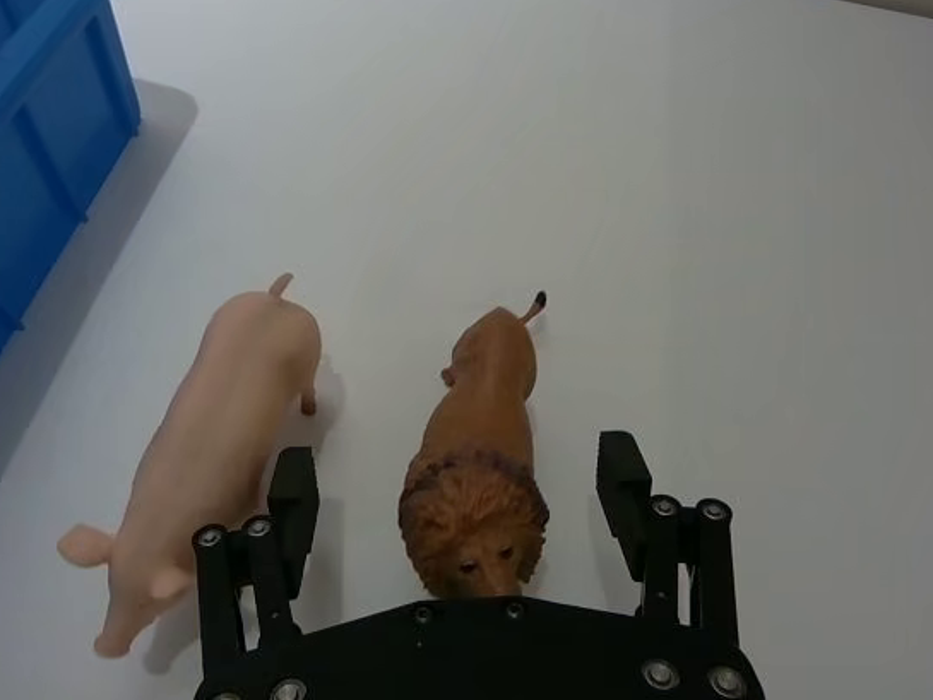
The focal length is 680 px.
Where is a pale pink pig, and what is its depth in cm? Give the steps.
Location: (197, 476)
Edges: (109, 596), (305, 310)
Size in the image = sqrt((305 - 109)^2 + (596 - 310)^2) = 347 px
Real size ≈ 8.2 cm
Distance = focal length * real size / size in the image = 680 * 8.2 / 347 = 16.1 cm
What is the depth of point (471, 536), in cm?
15.5
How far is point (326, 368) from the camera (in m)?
0.227
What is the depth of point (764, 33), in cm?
37.1
